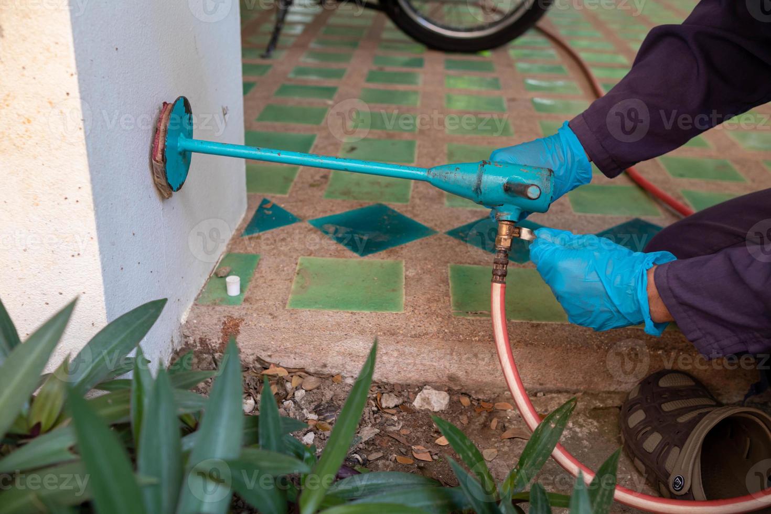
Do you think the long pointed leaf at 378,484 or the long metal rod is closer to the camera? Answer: the long pointed leaf
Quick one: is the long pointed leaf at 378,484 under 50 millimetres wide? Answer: yes
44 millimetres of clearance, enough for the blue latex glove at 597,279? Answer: no
